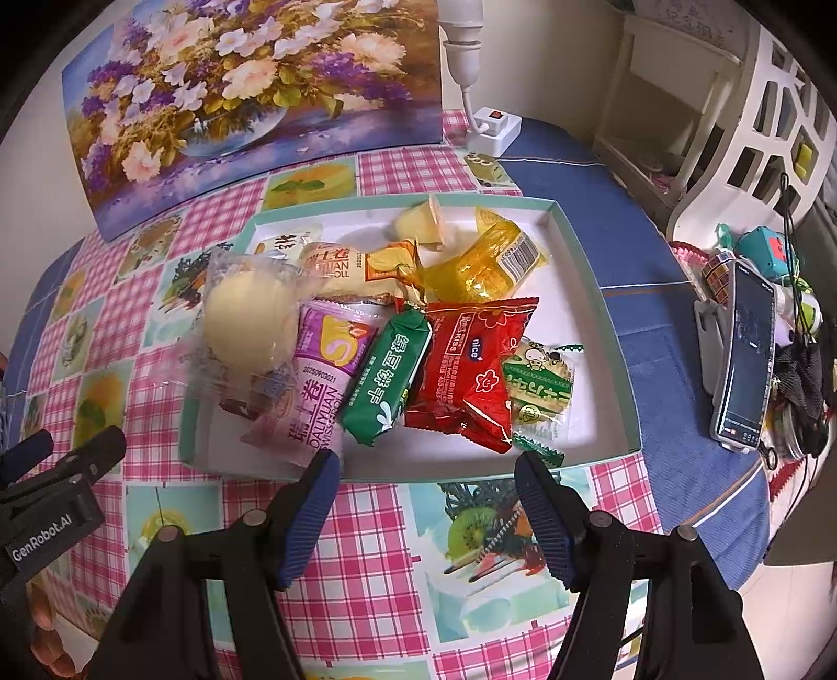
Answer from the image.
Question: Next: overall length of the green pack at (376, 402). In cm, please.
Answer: 7.8 centimeters.

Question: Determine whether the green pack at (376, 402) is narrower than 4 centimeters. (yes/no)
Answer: Yes.

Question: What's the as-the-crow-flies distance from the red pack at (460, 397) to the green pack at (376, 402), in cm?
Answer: 4.3 centimeters.

